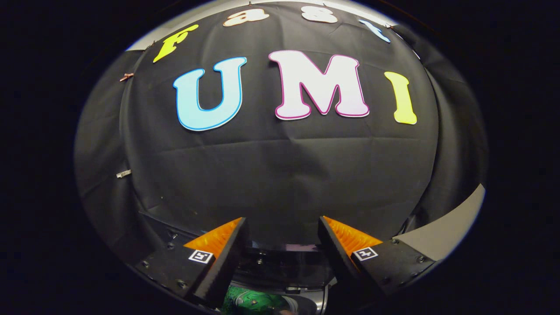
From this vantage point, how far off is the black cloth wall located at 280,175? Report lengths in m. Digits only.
0.511

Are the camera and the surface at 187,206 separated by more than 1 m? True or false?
False.

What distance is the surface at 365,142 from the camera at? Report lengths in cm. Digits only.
48.0

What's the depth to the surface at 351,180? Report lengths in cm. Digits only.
51.5

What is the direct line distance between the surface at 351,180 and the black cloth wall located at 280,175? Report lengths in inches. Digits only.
11.1

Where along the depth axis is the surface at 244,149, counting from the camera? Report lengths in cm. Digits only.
48.4

